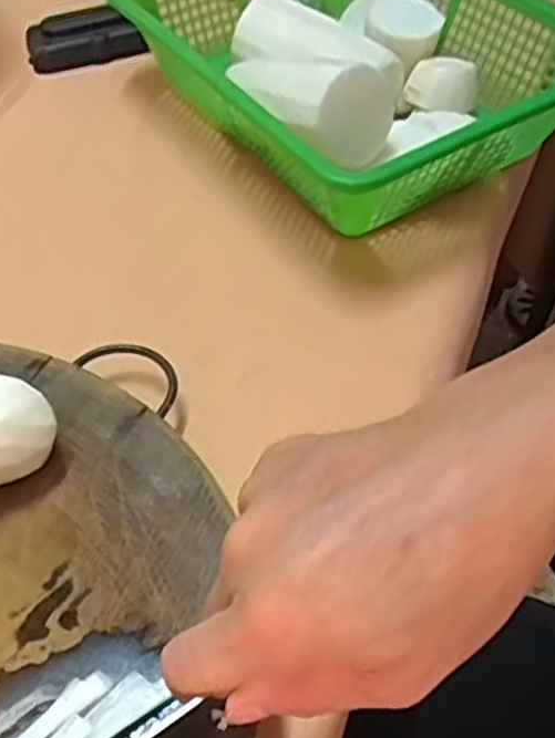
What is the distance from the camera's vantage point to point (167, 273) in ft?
1.718

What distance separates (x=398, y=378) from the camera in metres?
0.468

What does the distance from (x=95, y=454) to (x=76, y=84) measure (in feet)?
1.298

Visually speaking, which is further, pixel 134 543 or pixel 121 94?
pixel 121 94

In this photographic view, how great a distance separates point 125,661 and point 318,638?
0.135 m

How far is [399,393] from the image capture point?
1.532 ft

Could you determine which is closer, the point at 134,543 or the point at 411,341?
the point at 134,543

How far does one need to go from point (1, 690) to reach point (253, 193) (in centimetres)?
37.3

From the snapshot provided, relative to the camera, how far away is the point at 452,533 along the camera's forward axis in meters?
0.199

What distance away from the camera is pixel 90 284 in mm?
550

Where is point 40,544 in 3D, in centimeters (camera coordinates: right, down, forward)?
(-10.1, 7.5, 33.4)

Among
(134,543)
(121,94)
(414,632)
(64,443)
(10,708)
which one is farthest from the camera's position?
(121,94)

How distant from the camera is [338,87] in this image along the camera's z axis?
480 millimetres

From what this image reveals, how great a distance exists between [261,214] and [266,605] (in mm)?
385

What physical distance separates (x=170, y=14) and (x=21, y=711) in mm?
536

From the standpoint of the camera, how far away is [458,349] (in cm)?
47.8

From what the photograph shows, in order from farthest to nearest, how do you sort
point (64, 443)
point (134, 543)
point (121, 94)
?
1. point (121, 94)
2. point (64, 443)
3. point (134, 543)

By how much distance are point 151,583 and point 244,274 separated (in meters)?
0.234

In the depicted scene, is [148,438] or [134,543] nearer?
[134,543]

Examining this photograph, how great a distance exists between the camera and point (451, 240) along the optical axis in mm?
534

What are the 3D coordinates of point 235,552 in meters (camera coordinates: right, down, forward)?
(-0.011, 0.049, 0.210)

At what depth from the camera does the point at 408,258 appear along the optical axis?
20.35 inches

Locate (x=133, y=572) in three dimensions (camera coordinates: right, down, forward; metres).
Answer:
(-0.060, 0.085, 0.326)
